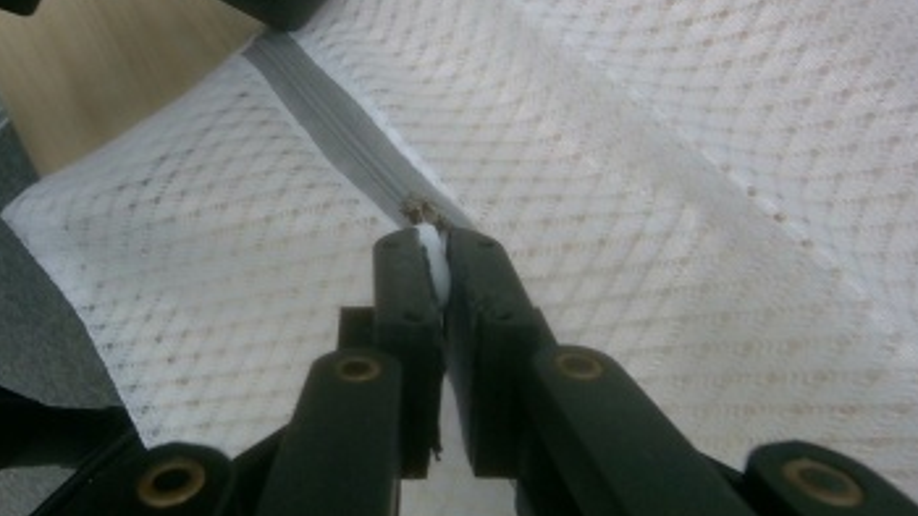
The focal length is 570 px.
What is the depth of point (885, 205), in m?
0.125
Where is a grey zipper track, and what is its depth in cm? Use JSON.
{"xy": [350, 140], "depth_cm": 16.3}
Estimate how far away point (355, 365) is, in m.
0.071
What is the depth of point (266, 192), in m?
0.162
